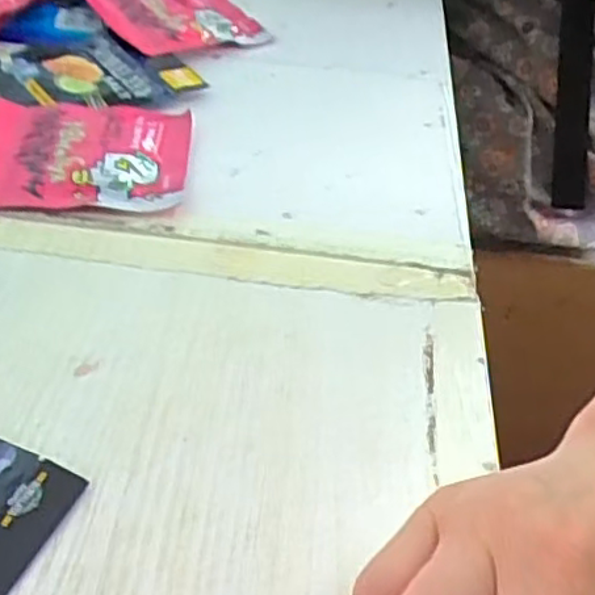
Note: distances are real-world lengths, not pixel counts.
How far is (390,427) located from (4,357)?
0.504ft

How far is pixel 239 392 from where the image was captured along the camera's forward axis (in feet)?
1.029

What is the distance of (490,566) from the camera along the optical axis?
0.186m

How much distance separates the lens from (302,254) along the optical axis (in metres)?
0.379

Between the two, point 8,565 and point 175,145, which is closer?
point 8,565

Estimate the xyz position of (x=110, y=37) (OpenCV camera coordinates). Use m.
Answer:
(-0.118, -0.165, 0.506)

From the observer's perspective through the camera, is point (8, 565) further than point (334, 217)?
No

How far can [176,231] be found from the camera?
1.261ft

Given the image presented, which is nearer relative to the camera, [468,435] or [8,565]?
[8,565]

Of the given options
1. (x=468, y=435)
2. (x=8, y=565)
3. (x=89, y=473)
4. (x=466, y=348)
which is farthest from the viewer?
(x=466, y=348)

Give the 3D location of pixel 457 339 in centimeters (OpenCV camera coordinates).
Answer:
(7.0, 1.8, 34.7)

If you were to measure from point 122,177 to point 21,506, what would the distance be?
0.619 ft

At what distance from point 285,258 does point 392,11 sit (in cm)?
32.7

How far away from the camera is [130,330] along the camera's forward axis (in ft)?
1.096

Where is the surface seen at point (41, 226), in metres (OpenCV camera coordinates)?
(-0.122, -0.034, 0.381)

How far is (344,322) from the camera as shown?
1.144ft

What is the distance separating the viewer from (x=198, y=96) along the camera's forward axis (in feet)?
1.555

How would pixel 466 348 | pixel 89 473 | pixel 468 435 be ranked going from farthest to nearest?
1. pixel 466 348
2. pixel 468 435
3. pixel 89 473

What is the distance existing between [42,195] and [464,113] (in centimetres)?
52.9

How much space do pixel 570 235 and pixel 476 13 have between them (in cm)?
25.4

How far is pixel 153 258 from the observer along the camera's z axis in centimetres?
37.0

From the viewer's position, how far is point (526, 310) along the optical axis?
35.25 inches

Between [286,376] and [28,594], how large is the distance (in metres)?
0.124
